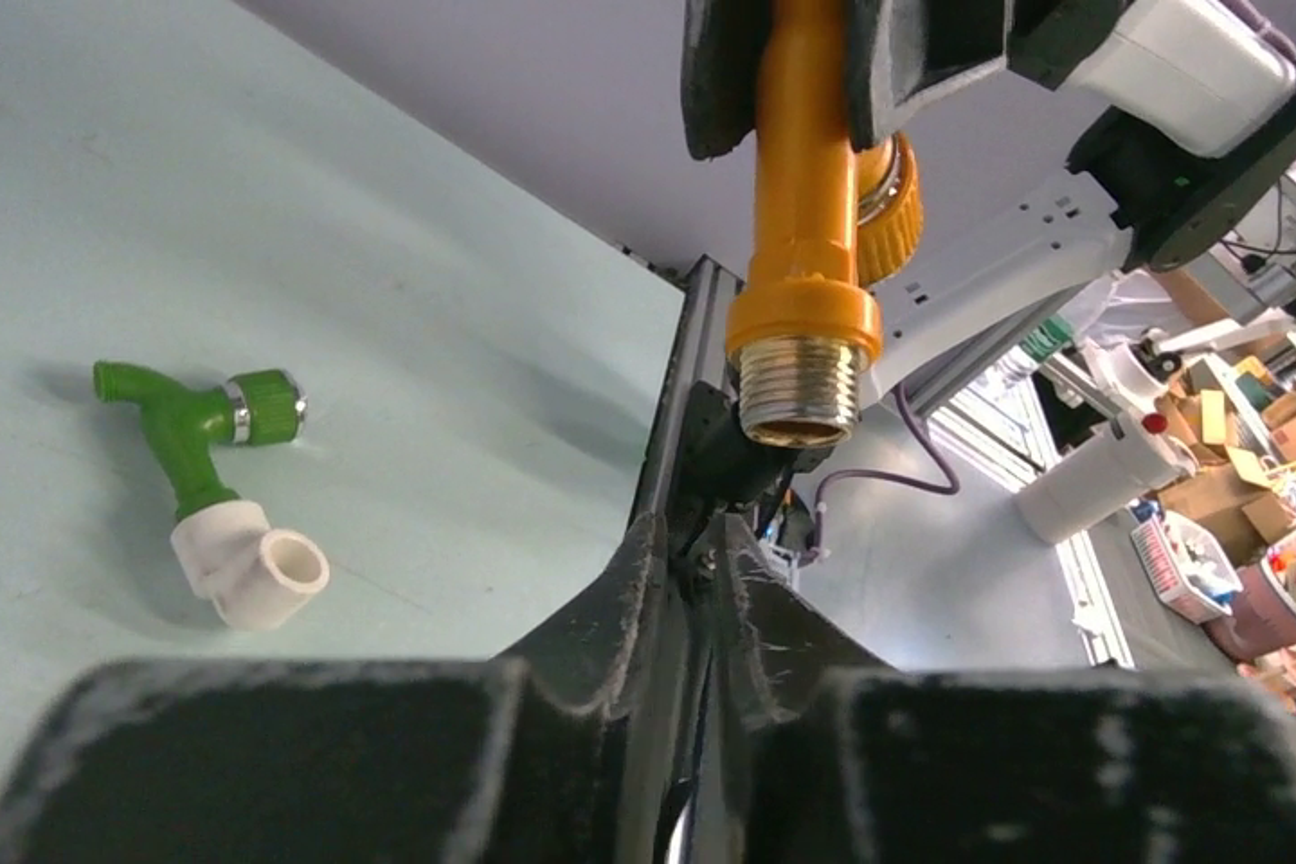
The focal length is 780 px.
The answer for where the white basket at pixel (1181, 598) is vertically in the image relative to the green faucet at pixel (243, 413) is down.
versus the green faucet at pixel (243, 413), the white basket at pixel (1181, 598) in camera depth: farther
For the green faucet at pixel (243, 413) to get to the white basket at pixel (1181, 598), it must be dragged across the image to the right.
